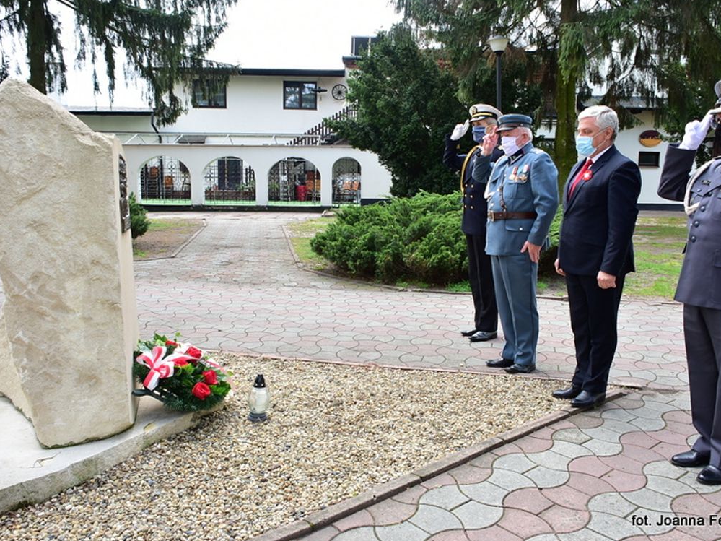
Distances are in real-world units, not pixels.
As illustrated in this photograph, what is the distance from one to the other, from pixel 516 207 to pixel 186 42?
1263 cm

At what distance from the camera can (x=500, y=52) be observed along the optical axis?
14238mm

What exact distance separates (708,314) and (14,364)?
3631 mm

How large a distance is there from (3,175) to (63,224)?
0.34 m

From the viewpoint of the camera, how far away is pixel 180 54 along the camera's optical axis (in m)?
14.8

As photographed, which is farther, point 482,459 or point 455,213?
point 455,213

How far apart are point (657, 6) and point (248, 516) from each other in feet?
51.8

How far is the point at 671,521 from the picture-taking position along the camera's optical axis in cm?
276

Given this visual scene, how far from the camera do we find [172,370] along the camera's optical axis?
3.47 meters

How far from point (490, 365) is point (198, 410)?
7.97 feet

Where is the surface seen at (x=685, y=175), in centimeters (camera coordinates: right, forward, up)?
(177, 342, 52)

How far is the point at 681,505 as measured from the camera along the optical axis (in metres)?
2.90

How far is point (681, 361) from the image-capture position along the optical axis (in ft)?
17.4

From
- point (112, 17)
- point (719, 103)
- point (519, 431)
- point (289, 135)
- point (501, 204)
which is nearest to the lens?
point (719, 103)

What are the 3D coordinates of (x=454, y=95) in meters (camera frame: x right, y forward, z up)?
(2.77, 18.53, 5.16)

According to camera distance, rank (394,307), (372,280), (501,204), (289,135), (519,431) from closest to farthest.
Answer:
(519,431) → (501,204) → (394,307) → (372,280) → (289,135)

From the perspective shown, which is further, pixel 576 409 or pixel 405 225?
pixel 405 225

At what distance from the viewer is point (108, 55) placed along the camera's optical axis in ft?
48.1

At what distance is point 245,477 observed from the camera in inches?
122

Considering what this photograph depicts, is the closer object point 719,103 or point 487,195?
point 719,103

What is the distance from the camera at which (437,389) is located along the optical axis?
14.5ft

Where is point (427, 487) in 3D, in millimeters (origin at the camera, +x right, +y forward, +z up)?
(327, 3054, -1053)

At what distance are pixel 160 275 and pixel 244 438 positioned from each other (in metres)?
6.83
